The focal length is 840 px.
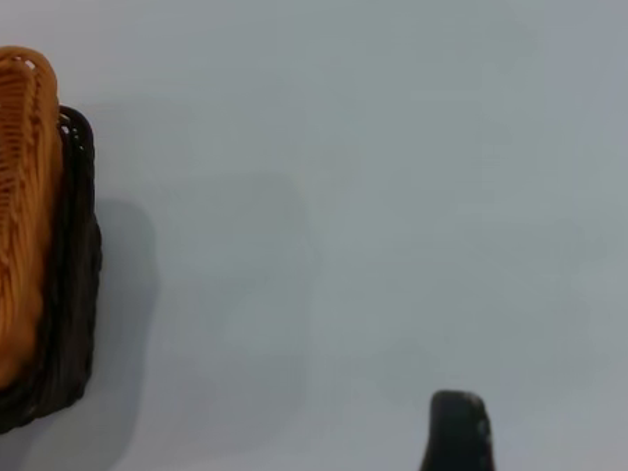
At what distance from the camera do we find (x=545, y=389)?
1.565 ft

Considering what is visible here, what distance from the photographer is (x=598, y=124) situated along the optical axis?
564mm

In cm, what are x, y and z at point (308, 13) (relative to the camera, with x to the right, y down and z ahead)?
(-0.4, -17.1, 64.8)

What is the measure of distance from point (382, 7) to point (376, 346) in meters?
0.278

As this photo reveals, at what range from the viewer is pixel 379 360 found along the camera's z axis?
49.8 centimetres

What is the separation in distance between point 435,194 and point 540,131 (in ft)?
0.287

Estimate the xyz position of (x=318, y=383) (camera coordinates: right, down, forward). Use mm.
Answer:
(3, 86, 496)

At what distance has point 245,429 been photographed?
0.487 metres

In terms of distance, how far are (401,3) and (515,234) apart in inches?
8.60

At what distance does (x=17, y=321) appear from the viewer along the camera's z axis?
398 mm

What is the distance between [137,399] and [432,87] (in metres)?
0.290

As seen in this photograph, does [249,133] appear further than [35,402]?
Yes

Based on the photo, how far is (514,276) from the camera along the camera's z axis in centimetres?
51.5

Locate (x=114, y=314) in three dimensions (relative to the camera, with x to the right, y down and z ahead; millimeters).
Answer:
(-123, 49, 536)

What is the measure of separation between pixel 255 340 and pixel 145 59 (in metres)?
0.251

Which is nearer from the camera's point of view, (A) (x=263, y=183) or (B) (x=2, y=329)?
(B) (x=2, y=329)

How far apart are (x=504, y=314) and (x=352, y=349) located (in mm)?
93

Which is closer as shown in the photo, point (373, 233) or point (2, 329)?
point (2, 329)

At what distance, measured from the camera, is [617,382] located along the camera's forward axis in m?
0.474

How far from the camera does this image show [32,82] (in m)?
0.479

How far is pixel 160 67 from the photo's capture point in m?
0.637
